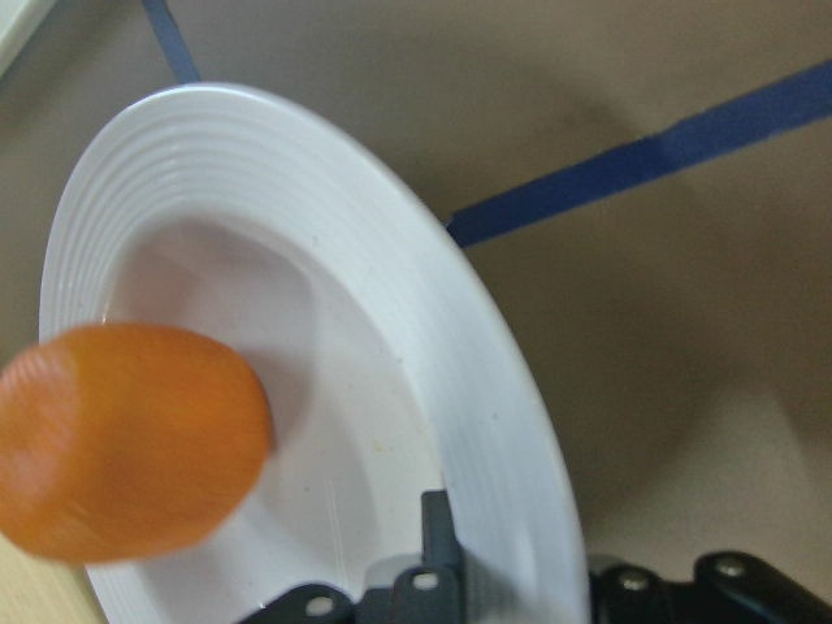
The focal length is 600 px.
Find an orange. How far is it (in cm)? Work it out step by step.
Location: (137, 425)
Endpoints: (135, 324), (135, 557)
Span in pixels = 557 - 324 = 233 px
True span ≈ 6.2 cm
Depth = focal length · true span / span in pixels = 600 · 6.2 / 233 = 16.0 cm
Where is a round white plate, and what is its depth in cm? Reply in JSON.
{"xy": [221, 213], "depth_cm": 13.9}
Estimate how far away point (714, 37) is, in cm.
12.0
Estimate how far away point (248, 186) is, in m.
0.13
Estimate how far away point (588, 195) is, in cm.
14.3
